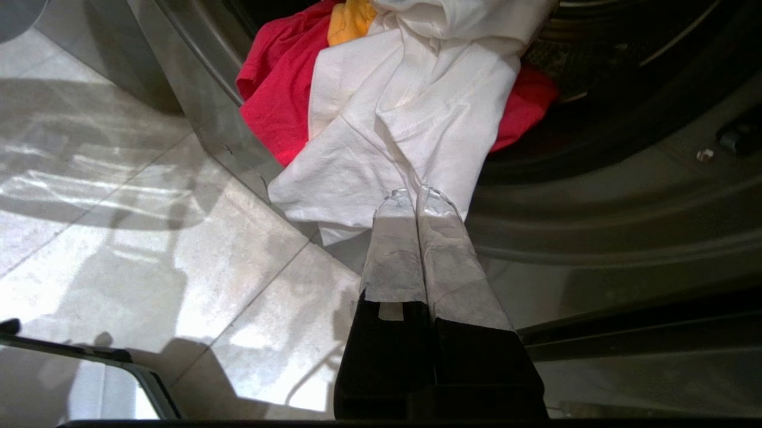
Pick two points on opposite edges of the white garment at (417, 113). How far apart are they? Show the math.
True size ≈ 17.6 cm
Endpoints: (314, 71), (492, 144)
Apparent size = sqrt((492 - 314)^2 + (144 - 71)^2) = 192 px
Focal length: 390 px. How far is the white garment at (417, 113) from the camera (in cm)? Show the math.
Distance = focal length * true size / apparent size = 390 * 17.6 / 192 = 35.8 cm
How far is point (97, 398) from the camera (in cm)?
40.8
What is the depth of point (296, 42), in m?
0.388
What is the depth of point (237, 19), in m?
0.405
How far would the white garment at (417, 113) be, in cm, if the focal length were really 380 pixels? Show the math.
Distance = focal length * true size / apparent size = 380 * 17.6 / 192 = 34.8 cm
